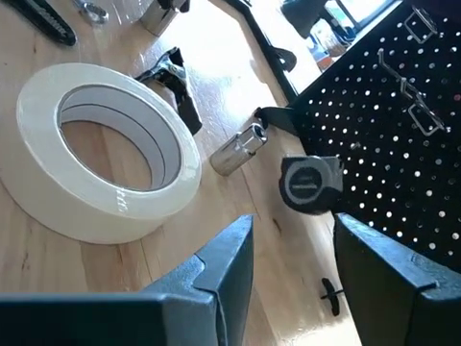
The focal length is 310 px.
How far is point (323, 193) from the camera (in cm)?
31.7
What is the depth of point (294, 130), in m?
0.491
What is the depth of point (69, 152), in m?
0.160
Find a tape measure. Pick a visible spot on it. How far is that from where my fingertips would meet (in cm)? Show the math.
Where the fingertips would meet: pixel (297, 227), depth ≈ 10.9 cm
Tape measure: pixel (311, 173), depth ≈ 32.6 cm
Forward = object depth − fingertip depth = 32.6 − 10.9 = 21.7 cm
Right of the fingertips ≈ 3.6 cm
Down from the fingertips ≈ -2.0 cm
Straight-line distance = √(forward² + right² + down²) = √(21.7² + 3.6² + (-2.0)²) = 22.1 cm
